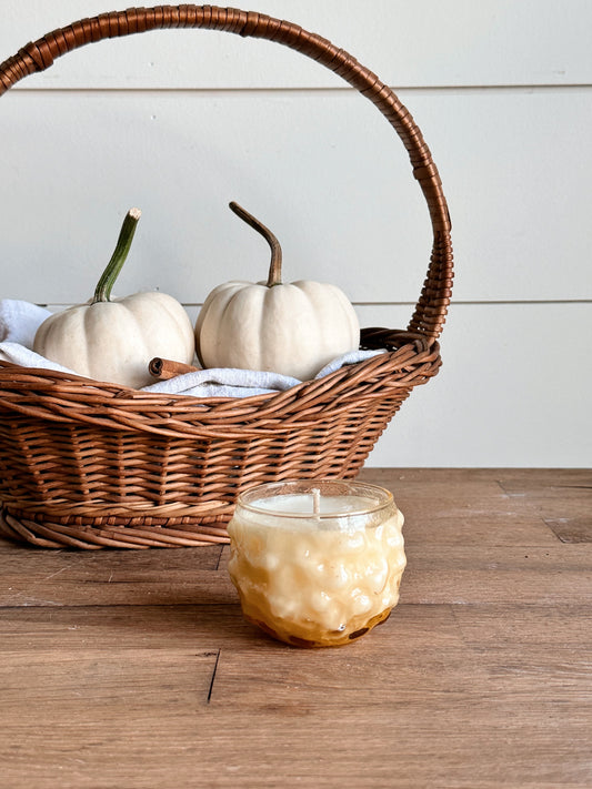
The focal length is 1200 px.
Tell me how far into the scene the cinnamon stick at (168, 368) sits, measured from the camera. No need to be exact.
Approx. 0.67 meters.
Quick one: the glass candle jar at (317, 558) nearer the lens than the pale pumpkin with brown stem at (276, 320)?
Yep.
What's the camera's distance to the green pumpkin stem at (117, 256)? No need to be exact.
Approx. 0.73 meters.
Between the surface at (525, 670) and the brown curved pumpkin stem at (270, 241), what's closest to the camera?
The surface at (525, 670).
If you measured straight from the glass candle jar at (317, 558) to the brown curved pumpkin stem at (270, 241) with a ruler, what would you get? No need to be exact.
Approx. 0.28 meters.
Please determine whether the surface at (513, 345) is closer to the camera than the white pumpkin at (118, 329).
Nope.
